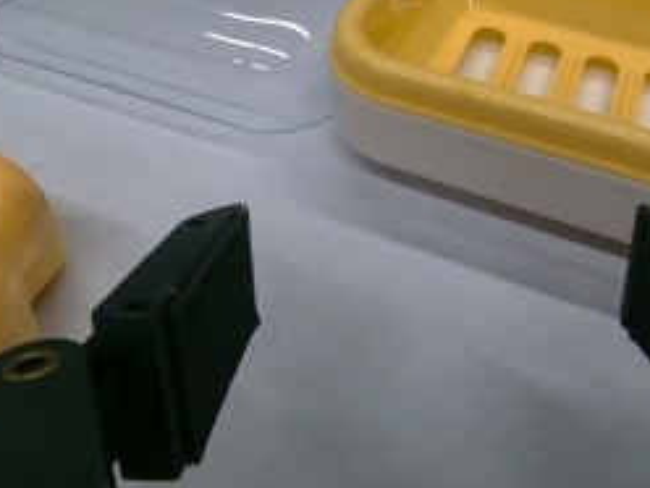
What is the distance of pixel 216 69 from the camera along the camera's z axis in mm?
182

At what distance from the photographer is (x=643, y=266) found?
0.09 meters

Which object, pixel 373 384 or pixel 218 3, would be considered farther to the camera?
pixel 218 3

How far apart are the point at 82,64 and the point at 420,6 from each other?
0.353 feet

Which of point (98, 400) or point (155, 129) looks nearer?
point (98, 400)

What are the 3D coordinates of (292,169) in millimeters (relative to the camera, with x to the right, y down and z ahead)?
(-8, -20, 155)

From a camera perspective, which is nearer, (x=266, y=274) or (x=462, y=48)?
(x=266, y=274)

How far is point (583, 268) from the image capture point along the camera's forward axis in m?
0.13

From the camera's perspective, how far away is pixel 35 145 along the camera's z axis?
16.6 cm

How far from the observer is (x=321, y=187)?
15.1 cm

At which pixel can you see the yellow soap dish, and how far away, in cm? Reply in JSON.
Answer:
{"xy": [635, 74], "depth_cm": 15.5}

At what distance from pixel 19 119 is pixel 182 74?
4.7 cm

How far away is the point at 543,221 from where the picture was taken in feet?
0.46

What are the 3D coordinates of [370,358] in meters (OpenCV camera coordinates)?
(0.010, 0.024, 0.122)

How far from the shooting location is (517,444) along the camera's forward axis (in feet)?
0.36

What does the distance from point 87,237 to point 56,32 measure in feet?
0.30

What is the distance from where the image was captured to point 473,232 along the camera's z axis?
0.14 m

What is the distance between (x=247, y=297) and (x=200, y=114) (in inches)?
3.66
